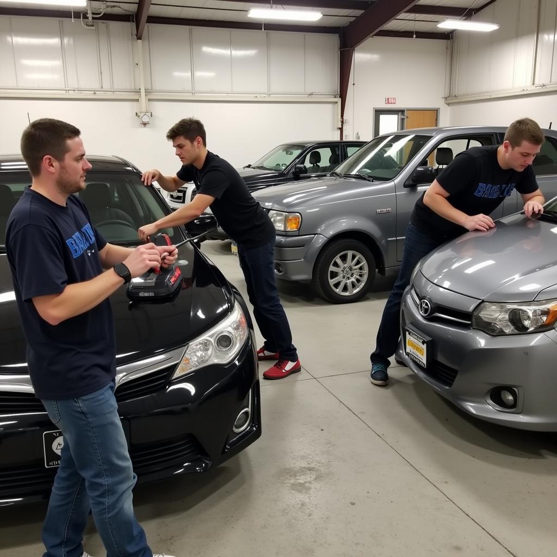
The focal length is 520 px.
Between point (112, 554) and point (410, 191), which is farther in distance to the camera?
point (410, 191)

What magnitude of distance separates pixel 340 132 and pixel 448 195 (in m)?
11.4

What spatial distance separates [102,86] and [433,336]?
11.2m

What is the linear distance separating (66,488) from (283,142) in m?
12.4

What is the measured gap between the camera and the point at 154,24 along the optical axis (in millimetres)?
11844

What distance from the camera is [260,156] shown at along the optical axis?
1320 cm

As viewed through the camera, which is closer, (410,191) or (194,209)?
(194,209)

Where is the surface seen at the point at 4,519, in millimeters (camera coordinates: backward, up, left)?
(-2215, -1016, 1158)

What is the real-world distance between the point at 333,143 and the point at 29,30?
723 cm

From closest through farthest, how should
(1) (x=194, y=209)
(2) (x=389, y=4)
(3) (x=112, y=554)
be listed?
1. (3) (x=112, y=554)
2. (1) (x=194, y=209)
3. (2) (x=389, y=4)

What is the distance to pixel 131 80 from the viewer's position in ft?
39.1

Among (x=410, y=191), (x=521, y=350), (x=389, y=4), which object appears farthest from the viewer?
(x=389, y=4)

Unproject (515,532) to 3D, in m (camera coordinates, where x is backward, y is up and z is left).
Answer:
(-2.11, -1.02, -0.95)

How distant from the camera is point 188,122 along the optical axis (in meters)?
2.96

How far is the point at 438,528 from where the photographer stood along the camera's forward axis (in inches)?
84.0

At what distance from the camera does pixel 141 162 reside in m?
12.4

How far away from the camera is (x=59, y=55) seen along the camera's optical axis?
1135cm

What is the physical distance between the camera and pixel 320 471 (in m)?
2.54

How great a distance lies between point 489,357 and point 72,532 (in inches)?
72.9

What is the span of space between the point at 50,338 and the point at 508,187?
9.13ft

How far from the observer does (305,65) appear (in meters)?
13.2

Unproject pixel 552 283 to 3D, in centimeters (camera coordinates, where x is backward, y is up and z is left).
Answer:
(-240, -2, -126)

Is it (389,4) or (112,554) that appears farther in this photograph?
(389,4)
